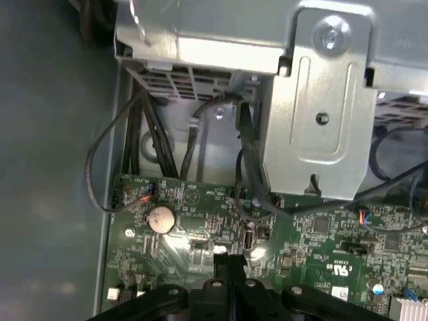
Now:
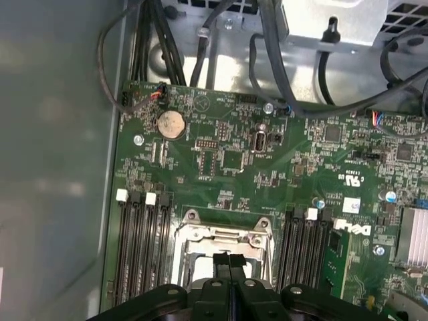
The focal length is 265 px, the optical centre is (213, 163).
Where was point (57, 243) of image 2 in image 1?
out of view
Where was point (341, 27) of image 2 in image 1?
[322, 184]
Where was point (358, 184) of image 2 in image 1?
[346, 274]
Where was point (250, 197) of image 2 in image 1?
hidden
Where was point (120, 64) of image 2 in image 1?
[110, 162]
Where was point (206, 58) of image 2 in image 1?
[197, 144]
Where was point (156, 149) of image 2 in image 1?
[147, 241]
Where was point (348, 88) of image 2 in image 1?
hidden
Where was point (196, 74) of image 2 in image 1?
[187, 162]
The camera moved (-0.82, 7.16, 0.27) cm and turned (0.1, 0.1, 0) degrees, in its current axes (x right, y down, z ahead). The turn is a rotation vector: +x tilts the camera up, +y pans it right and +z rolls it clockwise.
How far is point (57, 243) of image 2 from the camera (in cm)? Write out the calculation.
In image 1: out of view, so can't triangulate
Depth ~ 13.9 cm
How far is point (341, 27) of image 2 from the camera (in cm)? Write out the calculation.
In image 1: (322, 184)
Lens distortion: small
Corrected for the turn = (322, 184) rotated by (-0.1, -0.1, 0) degrees = (321, 184)
Shift in y = 184 - 27 = 157 px
Pixels from centre = 184 - 163 = 21 px
Depth = (focal length * move down - pixels from centre * move ahead) / shift = (265 * 7.16 - 21 * 0.27) / 157 = (1897.4 - 5.67) / 157 = 1891.73 / 157 = 12.0 cm
